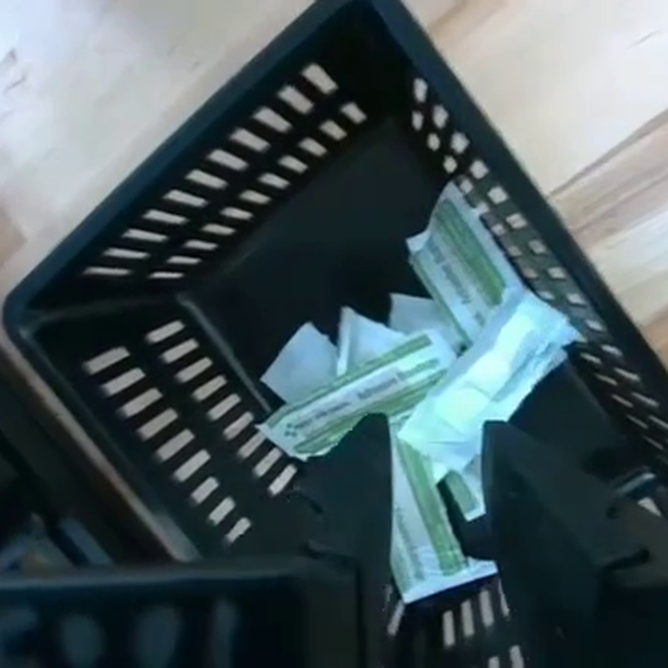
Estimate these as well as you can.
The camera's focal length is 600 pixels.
**Question:** Which lateral side of the small white packet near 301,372, as seen in the photo, are the fingertips on? Format: JSON
**Answer:** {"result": "right"}

**Question:** Hey, in this wrist-cam shot, is the black slotted plastic basket near 247,232 down or up from the small white packet? Format: JSON
**Answer:** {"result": "up"}

**Question:** Would a 20 centimeters forward shift leave the gripper's fingertips beyond the small white packet? Format: JSON
**Answer:** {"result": true}

